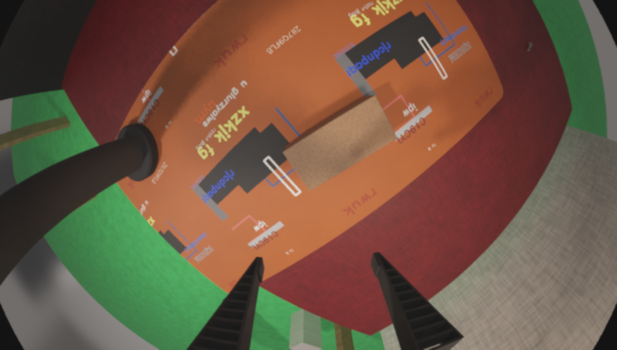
Compare the depth of the box at (340,142) and the surface at (240,246); which is closer to the camera? the box at (340,142)
Between the surface at (371,246) and the surface at (209,53), what's closest to the camera? the surface at (209,53)
How far off is the box at (340,142) from the surface at (209,53)? 0.199 m
How far away does the surface at (295,298) sit from the point where this was shot? 0.349 m
